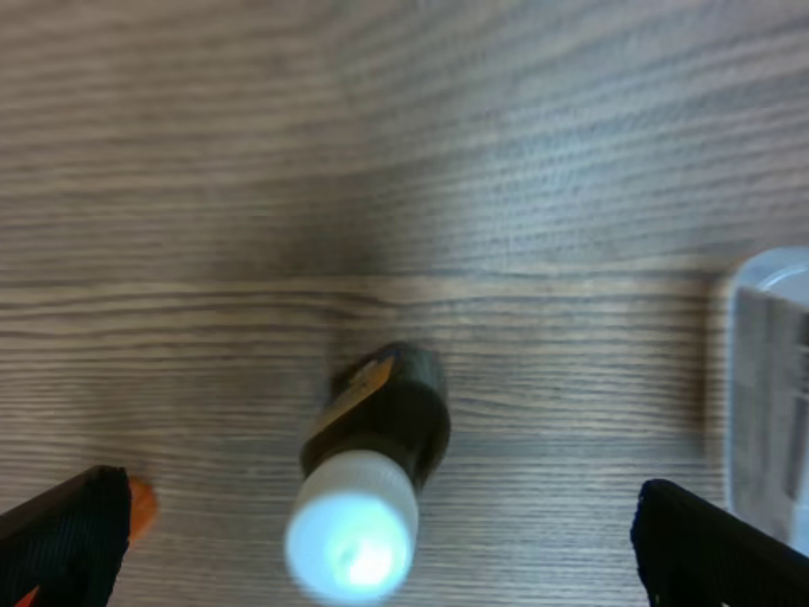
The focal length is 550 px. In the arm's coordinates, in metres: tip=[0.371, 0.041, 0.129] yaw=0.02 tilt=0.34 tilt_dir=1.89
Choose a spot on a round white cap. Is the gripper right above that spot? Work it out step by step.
Round white cap: pixel (353, 525)
Spot straight below the gripper: (406, 361)
Gap right in the picture: about -0.006 m
Gap up in the picture: about -0.017 m
Picture right, in the arm's axes = (cos(yaw), sin(yaw)) = (cos(0.02), sin(0.02)) = (1.000, 0.020)
Picture up, in the arm's axes = (-sin(yaw), cos(yaw)) = (-0.020, 1.000)
Move = gap right * picture right + gap up * picture up = -0.006 * (1.000, 0.020) + (-0.017) * (-0.020, 1.000) = (-0.006, -0.017) m
New position = tip + move = (0.371, 0.041) + (-0.006, -0.017) = (0.365, 0.024) m
Distance to move = sqrt((-0.006)^2 + (-0.017)^2) = 0.018 m
Lined up (within 0.02 m)? 0.018 < 0.02, so yes
